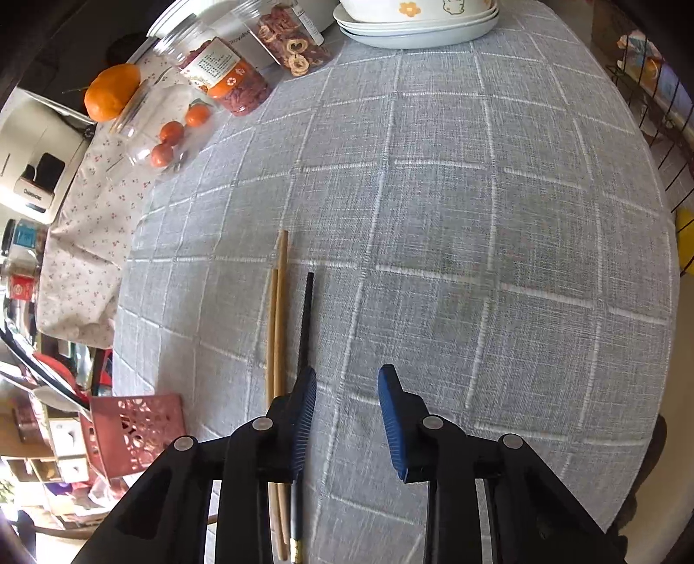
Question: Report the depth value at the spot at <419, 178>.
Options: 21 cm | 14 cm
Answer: 14 cm

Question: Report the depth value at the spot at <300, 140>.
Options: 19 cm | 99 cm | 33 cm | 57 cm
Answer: 19 cm

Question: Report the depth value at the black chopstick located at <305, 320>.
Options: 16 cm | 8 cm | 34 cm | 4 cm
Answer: 16 cm

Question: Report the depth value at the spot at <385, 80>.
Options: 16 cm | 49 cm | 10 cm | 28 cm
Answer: 16 cm

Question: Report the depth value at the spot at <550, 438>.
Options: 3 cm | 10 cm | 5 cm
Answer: 10 cm

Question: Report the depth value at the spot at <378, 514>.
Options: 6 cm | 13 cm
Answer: 13 cm

